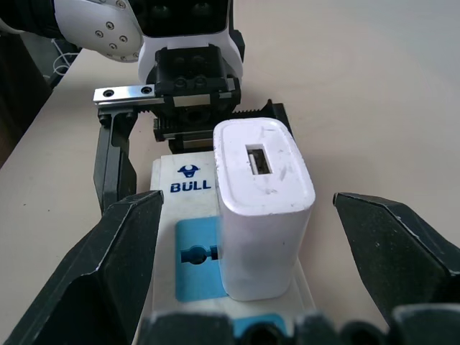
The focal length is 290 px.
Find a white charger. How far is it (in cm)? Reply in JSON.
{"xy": [266, 192], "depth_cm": 7.9}
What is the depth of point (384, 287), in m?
0.076
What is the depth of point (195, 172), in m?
0.144
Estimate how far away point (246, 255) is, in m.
0.084
